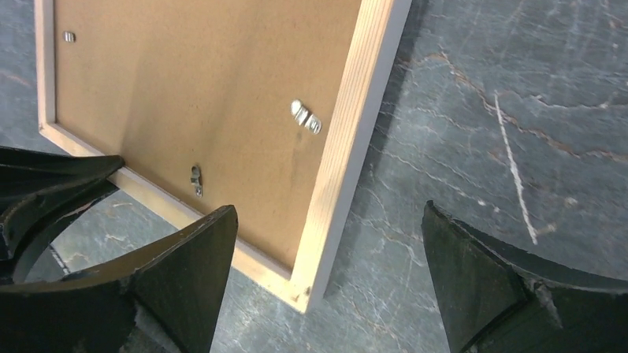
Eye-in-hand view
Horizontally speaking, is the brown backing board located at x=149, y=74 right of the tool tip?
No
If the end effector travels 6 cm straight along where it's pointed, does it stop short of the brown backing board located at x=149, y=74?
Yes
